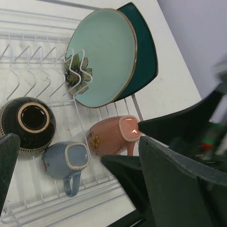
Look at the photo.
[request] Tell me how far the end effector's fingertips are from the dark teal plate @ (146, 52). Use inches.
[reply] 11.5 in
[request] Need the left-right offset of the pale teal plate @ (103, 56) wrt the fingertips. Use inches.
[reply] 1.6 in to the right
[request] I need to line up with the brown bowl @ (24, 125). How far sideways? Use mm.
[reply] 95 mm to the left
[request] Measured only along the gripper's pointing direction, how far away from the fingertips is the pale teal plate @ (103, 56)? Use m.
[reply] 0.276 m
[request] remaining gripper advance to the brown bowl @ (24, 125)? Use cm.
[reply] 11.8 cm
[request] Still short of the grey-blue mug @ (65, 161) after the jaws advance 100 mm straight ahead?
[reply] no
